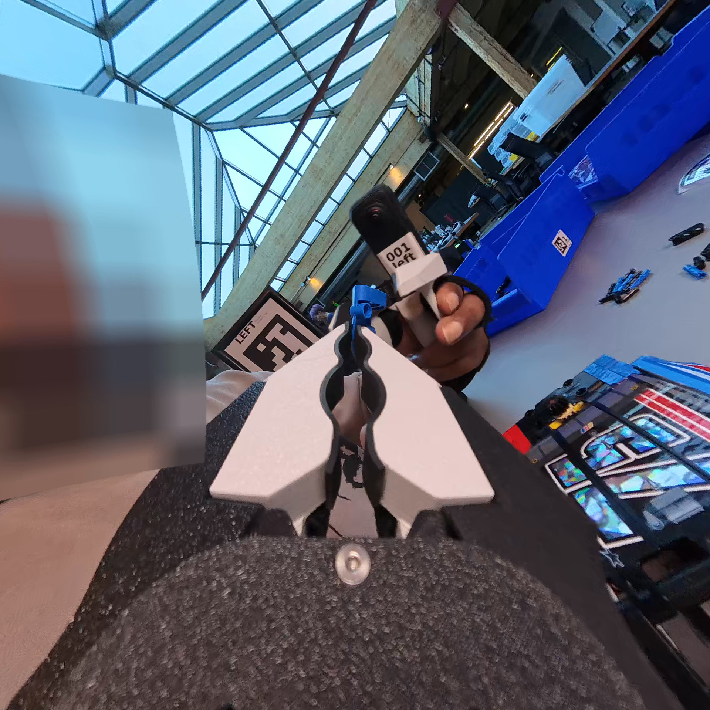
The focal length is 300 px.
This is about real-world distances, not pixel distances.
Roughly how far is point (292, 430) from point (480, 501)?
47mm

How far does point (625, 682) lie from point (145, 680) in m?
0.06

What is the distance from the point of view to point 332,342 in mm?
117

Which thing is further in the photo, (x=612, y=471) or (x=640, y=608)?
(x=612, y=471)

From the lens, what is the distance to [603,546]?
0.10 meters

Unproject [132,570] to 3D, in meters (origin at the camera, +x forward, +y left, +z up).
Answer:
(0.052, 0.039, -0.038)

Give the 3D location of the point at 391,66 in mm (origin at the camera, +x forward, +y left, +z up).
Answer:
(4516, -558, 4370)

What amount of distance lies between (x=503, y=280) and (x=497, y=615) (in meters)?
0.72

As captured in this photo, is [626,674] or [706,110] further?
[706,110]

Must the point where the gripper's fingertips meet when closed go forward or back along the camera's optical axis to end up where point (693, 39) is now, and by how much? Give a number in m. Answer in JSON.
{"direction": "forward", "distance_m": 0.238}

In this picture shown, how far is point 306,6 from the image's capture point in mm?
4414

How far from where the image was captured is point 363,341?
4.76 inches

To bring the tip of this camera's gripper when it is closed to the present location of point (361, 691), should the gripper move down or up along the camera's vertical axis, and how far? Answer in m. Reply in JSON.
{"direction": "down", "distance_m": 0.057}

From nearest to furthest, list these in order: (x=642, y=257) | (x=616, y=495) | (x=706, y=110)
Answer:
(x=616, y=495)
(x=642, y=257)
(x=706, y=110)

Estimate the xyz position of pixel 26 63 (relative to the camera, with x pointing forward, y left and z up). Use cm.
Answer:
(306.6, 338.5, 299.7)

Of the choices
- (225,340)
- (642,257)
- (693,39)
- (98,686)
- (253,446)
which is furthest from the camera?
(225,340)

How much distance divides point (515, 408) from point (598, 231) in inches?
14.06

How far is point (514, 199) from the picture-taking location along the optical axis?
4710mm

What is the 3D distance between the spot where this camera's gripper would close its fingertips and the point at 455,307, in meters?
0.07

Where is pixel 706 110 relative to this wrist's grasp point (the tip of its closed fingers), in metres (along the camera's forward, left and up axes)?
(0.264, -0.492, 0.327)

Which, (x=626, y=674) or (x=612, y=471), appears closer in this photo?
(x=626, y=674)

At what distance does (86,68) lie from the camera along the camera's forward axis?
3.60m

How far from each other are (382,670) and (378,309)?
0.14m

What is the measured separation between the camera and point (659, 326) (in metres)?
0.24

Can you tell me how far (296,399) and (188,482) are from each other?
33 millimetres

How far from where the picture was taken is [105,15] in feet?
11.26

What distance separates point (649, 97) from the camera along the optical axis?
1.370 ft
